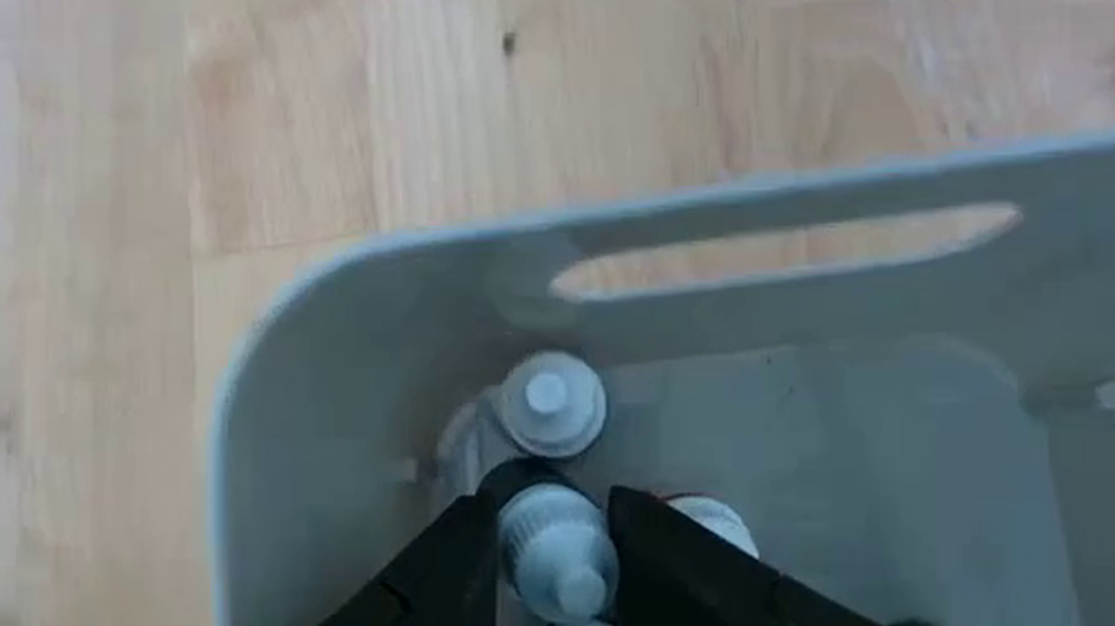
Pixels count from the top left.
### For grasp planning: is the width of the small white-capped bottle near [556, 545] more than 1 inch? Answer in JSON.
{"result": false}

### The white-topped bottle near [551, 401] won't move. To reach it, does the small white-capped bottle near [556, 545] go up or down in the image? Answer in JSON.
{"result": "up"}

